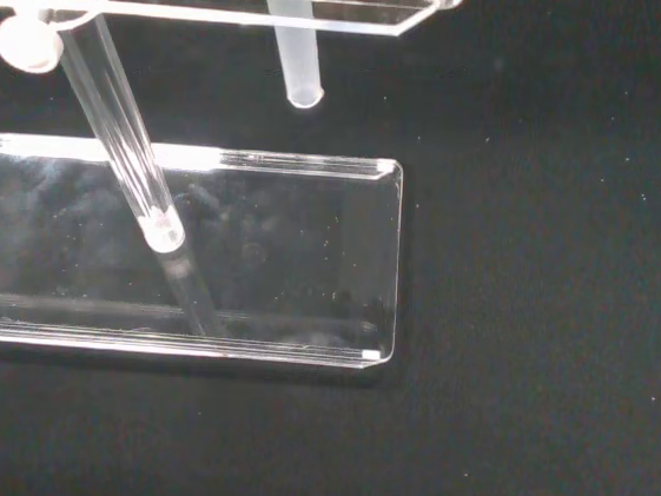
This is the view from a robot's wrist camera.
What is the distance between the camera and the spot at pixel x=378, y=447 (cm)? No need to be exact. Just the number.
27
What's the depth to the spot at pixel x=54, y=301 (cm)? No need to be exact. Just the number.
30
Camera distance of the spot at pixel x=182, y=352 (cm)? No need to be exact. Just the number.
29
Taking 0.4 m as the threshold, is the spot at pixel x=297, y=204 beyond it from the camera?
No.
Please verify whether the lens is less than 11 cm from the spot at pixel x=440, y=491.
No.
